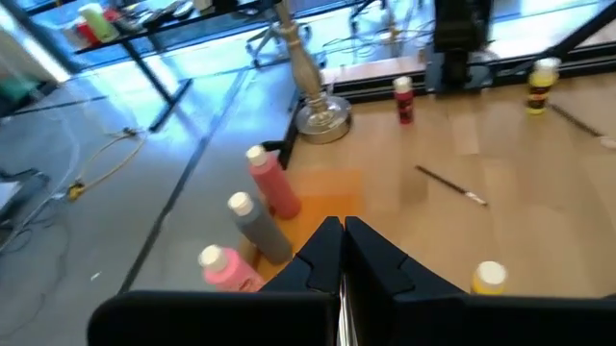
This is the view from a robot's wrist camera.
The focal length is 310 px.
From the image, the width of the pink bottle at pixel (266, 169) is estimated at 1.8 inches.
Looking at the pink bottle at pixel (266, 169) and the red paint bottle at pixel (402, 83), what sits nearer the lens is the pink bottle.
